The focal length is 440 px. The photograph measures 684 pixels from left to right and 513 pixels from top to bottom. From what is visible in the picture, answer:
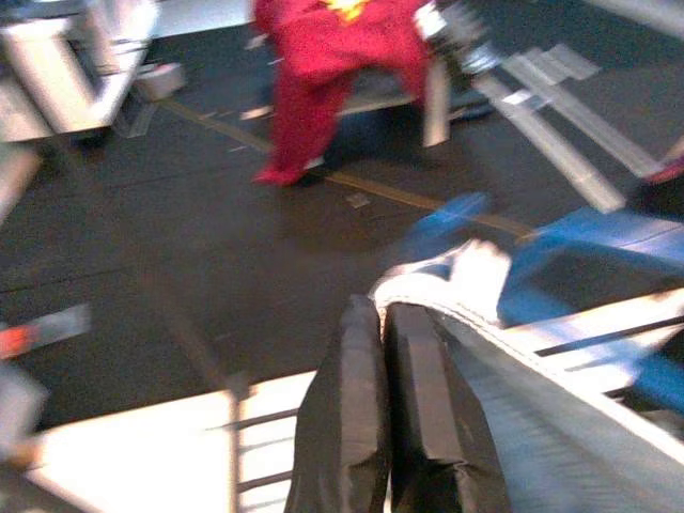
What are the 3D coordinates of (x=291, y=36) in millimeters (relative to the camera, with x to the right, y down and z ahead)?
(-147, -593, 1153)

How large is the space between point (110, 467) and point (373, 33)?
3.890 feet

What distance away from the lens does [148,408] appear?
3.086 ft

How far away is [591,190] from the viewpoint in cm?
128.2

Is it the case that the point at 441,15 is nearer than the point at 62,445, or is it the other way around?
the point at 62,445

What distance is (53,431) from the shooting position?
0.921m

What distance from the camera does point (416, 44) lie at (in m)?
1.131

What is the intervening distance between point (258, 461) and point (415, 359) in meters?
0.874

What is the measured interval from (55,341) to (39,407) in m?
0.173

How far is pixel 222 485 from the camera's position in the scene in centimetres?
82.4

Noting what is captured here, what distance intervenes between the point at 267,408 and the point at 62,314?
2.074ft

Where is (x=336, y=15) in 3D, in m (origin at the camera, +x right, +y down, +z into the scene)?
(-0.028, -0.668, 1.184)

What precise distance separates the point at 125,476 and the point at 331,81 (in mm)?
1013

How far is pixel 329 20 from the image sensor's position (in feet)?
3.835

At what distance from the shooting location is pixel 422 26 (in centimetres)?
112.7

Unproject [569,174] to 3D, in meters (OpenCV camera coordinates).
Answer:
(0.686, -0.261, 1.337)

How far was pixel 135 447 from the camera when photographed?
88.7cm

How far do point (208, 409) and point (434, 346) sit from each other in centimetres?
95.6

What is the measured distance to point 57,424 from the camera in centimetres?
93.1

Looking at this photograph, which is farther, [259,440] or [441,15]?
[441,15]
